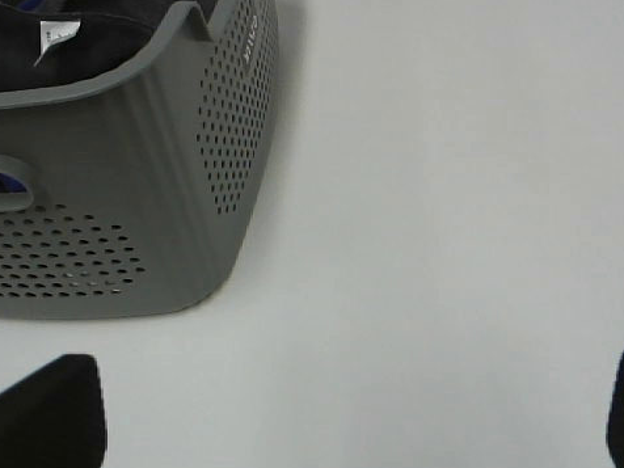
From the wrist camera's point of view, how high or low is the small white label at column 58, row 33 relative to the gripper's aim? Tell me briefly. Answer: Around 1.6 inches up, I think.
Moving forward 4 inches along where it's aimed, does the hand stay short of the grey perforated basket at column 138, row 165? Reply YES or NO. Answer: YES.
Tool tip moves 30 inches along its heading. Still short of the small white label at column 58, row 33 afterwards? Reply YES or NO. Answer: NO.
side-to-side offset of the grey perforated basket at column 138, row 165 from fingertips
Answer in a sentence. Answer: It's 4.1 inches left.
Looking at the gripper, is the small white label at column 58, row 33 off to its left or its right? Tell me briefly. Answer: Looks like left.
